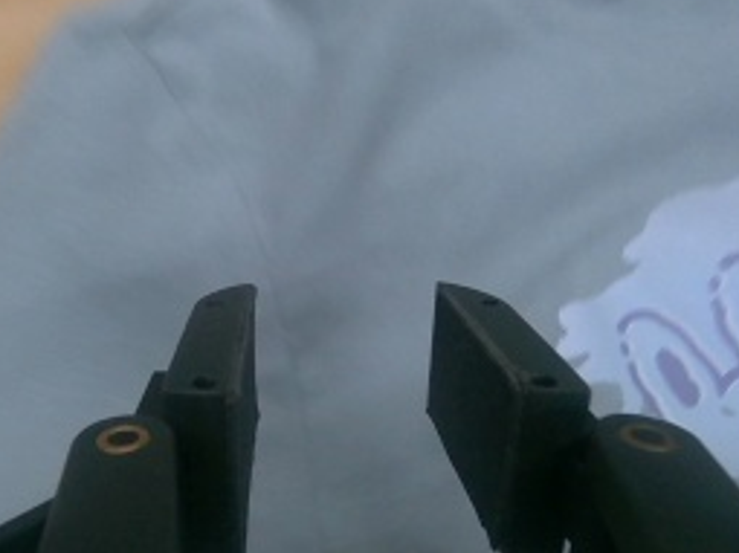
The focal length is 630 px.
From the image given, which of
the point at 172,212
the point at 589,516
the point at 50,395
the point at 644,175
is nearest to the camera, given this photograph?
the point at 589,516

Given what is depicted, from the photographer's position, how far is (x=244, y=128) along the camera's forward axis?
0.171 meters

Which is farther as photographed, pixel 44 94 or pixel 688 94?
pixel 688 94

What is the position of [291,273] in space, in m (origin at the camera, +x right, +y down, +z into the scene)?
(-0.020, -0.001, 0.156)

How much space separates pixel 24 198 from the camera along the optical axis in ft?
0.502

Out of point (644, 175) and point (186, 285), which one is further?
point (644, 175)

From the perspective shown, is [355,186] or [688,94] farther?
[688,94]

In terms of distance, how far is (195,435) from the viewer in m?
0.072

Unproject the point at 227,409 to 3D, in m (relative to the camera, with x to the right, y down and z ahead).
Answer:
(-0.017, 0.016, 0.072)

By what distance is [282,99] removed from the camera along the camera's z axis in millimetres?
177

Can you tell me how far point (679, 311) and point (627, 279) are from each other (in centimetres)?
1.4

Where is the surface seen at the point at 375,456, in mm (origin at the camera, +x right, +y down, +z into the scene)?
(1, 40, 142)

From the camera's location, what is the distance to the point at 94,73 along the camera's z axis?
171mm

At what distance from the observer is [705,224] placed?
0.581ft

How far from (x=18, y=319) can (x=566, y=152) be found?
146mm

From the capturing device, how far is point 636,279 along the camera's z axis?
16.6 cm

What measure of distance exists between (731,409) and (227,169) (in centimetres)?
13.1

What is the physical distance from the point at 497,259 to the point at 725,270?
2.28 inches

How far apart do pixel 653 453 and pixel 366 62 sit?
14.1 cm

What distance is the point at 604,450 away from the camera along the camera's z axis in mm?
73

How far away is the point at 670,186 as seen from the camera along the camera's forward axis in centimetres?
17.9

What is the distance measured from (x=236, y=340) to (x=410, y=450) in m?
0.071

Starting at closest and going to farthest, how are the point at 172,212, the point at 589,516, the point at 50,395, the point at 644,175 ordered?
the point at 589,516, the point at 50,395, the point at 172,212, the point at 644,175
